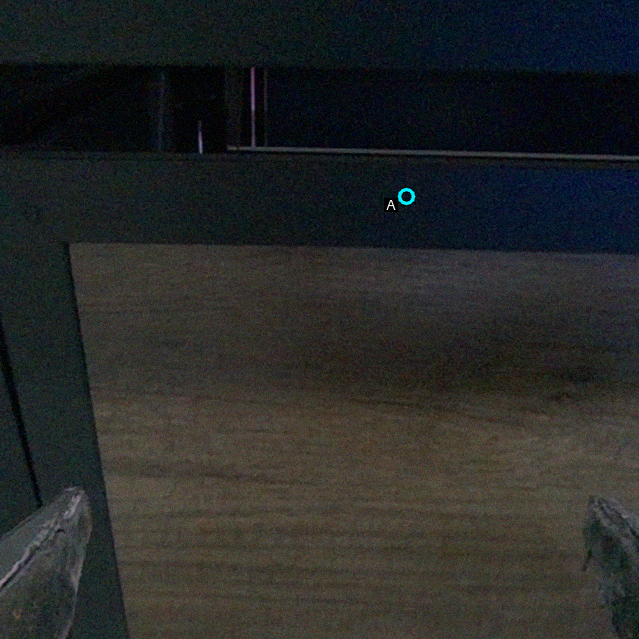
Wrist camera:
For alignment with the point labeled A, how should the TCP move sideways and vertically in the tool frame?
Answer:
Slide 2.8 cm right and 2.6 cm up.
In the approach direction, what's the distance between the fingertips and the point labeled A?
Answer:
The point labeled A is 10.6 cm ahead.
